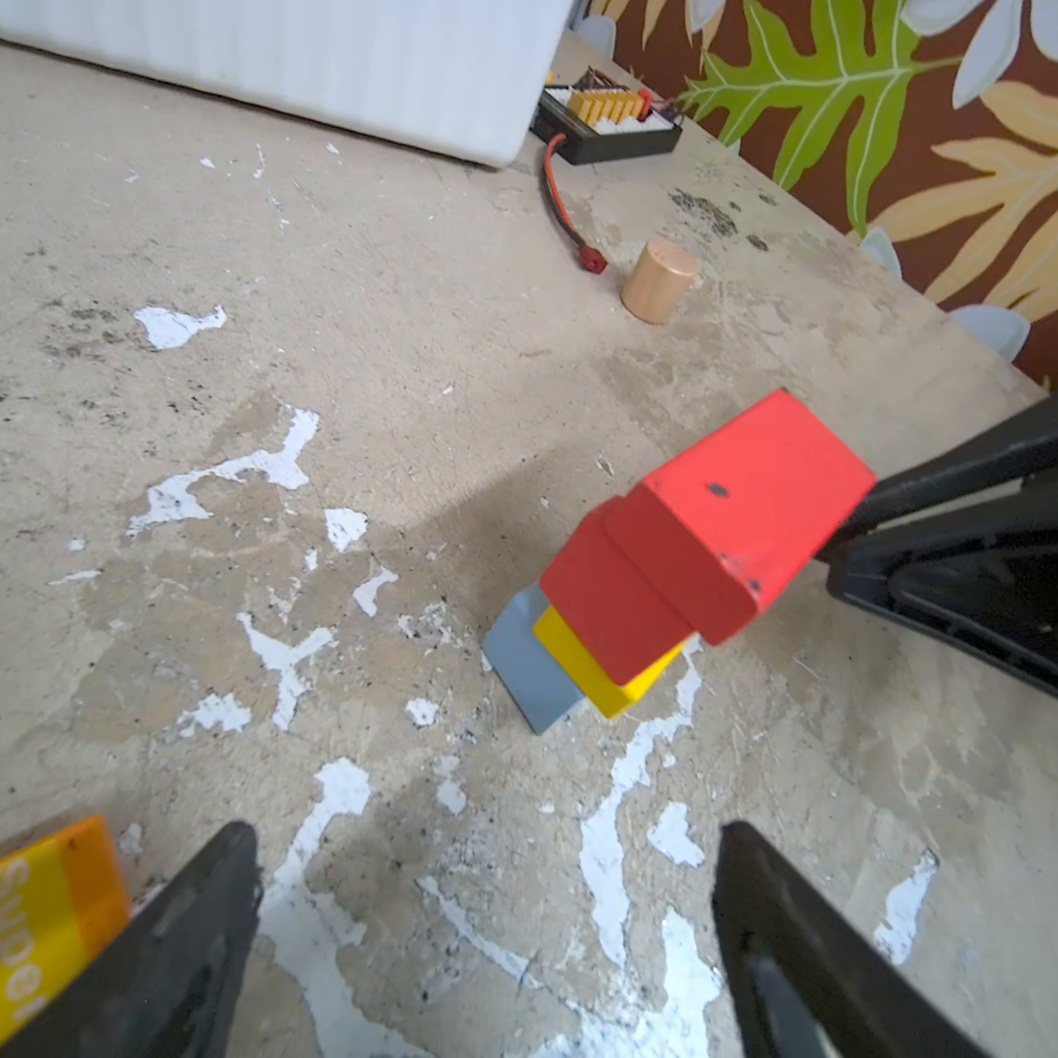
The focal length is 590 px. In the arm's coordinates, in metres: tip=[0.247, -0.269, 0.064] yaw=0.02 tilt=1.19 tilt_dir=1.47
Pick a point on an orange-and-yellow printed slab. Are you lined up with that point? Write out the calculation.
Orange-and-yellow printed slab: at (12, 931)
Going straight down, the gripper lands at: (412, 925)
Offset right in the picture ≈ -0.073 m
Offset up in the picture ≈ -0.005 m
Picture right, in the arm's axes = (cos(yaw), sin(yaw)) = (cos(0.02), sin(0.02)) = (1.000, 0.020)
Picture up, in the arm's axes = (-sin(yaw), cos(yaw)) = (-0.020, 1.000)
Move = offset right × picture right + offset up × picture up = -0.073 × (1.000, 0.020) + (-0.005) × (-0.020, 1.000) = (-0.073, -0.006) m
Target = tip + move = (0.247, -0.269) + (-0.073, -0.006) = (0.174, -0.275) m
Length of the move = √((-0.073)² + (-0.006)²) = 0.073 m
Lined up (within 0.02 m)? 0.073 ≥ 0.02, so no
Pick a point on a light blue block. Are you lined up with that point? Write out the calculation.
Light blue block: at (541, 689)
Going straight down, the gripper lands at: (412, 925)
Offset right in the picture ≈ 0.028 m
Offset up in the picture ≈ 0.049 m
Picture right, in the arm's axes = (cos(yaw), sin(yaw)) = (cos(0.02), sin(0.02)) = (1.000, 0.020)
Picture up, in the arm's axes = (-sin(yaw), cos(yaw)) = (-0.020, 1.000)
Move = offset right × picture right + offset up × picture up = 0.028 × (1.000, 0.020) + 0.049 × (-0.020, 1.000) = (0.027, 0.050) m
Target = tip + move = (0.247, -0.269) + (0.027, 0.050) = (0.274, -0.219) m
Length of the move = √(0.027² + 0.050²) = 0.057 m
Lined up (within 0.02 m)? 0.057 ≥ 0.02, so no
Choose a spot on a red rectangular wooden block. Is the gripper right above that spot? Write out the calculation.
Red rectangular wooden block: at (724, 523)
Going straight down, the gripper lands at: (412, 925)
Offset right in the picture ≈ 0.035 m
Offset up in the picture ≈ 0.046 m
Picture right, in the arm's axes = (cos(yaw), sin(yaw)) = (cos(0.02), sin(0.02)) = (1.000, 0.020)
Picture up, in the arm's axes = (-sin(yaw), cos(yaw)) = (-0.020, 1.000)
Move = offset right × picture right + offset up × picture up = 0.035 × (1.000, 0.020) + 0.046 × (-0.020, 1.000) = (0.034, 0.047) m
Target = tip + move = (0.247, -0.269) + (0.034, 0.047) = (0.281, -0.222) m
Length of the move = √(0.034² + 0.047²) = 0.058 m
Lined up (within 0.02 m)? 0.058 ≥ 0.02, so no
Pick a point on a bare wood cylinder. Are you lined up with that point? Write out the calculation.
Bare wood cylinder: at (665, 270)
Going straight down, the gripper lands at: (412, 925)
Offset right in the picture ≈ 0.102 m
Offset up in the picture ≈ 0.262 m
Picture right, in the arm's axes = (cos(yaw), sin(yaw)) = (cos(0.02), sin(0.02)) = (1.000, 0.020)
Picture up, in the arm's axes = (-sin(yaw), cos(yaw)) = (-0.020, 1.000)
Move = offset right × picture right + offset up × picture up = 0.102 × (1.000, 0.020) + 0.262 × (-0.020, 1.000) = (0.097, 0.264) m
Target = tip + move = (0.247, -0.269) + (0.097, 0.264) = (0.344, -0.005) m
Length of the move = √(0.097² + 0.264²) = 0.281 m
Lined up (within 0.02 m)? 0.281 ≥ 0.02, so no
